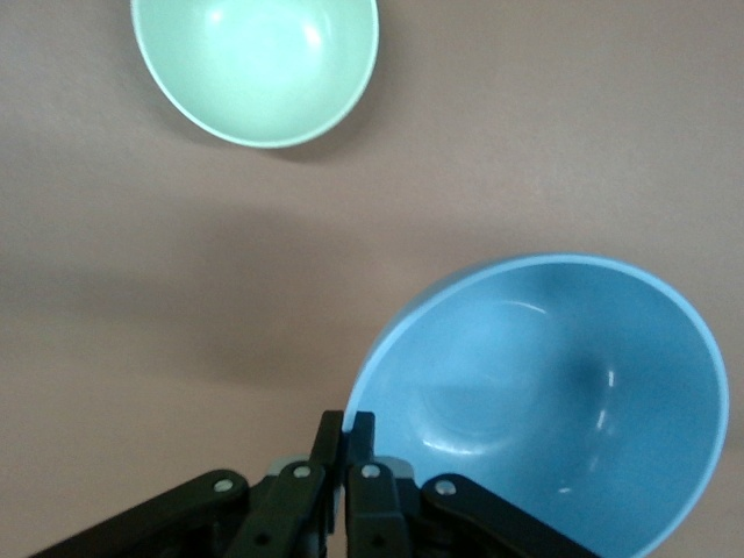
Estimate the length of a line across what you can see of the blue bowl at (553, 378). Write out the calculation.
Actual size: about 11.7 cm
Opposite edges: (391, 322), (719, 451)
Apparent size = sqrt((719 - 391)^2 + (451 - 322)^2) = 352 px
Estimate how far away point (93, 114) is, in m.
0.30
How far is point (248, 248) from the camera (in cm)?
33.6
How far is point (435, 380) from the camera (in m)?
0.19
